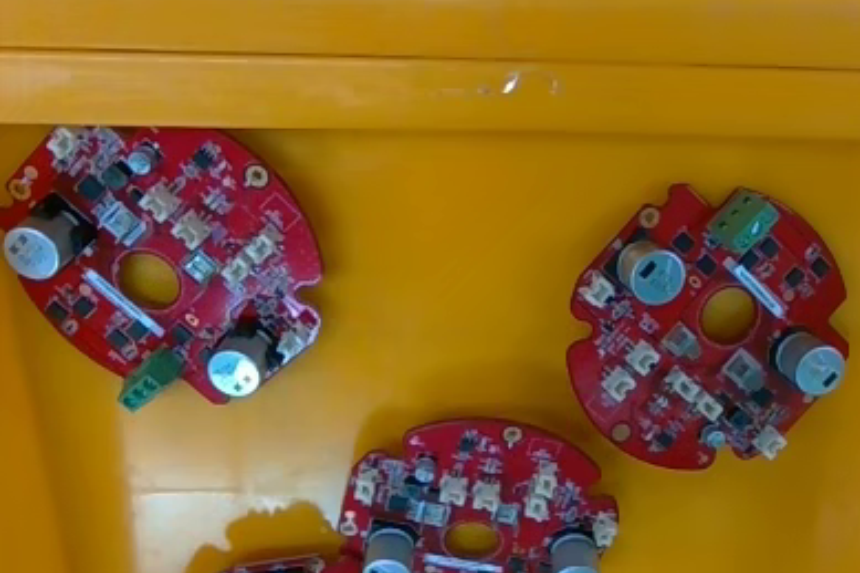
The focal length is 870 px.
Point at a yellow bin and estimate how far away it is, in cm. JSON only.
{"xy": [465, 5], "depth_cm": 17.6}
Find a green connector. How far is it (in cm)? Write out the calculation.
Pixel: (155, 370)
Edge pixels: (124, 405), (175, 353)
Size in pixels = √((175 − 124)² + (405 − 353)²) = 73 px
Real size ≈ 2.1 cm
Depth = focal length × real size ÷ size in pixels = 870 × 2.1 ÷ 73 = 25.0 cm
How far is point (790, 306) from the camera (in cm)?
27.4
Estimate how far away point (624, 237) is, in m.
0.26
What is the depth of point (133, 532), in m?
0.30
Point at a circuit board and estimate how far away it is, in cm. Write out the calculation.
Pixel: (653, 370)
Edge pixels: (612, 441), (802, 222)
Size in pixels = √((802 − 612)² + (441 − 222)²) = 290 px
Real size ≈ 9.0 cm
Depth = focal length × real size ÷ size in pixels = 870 × 9.0 ÷ 290 = 27.0 cm
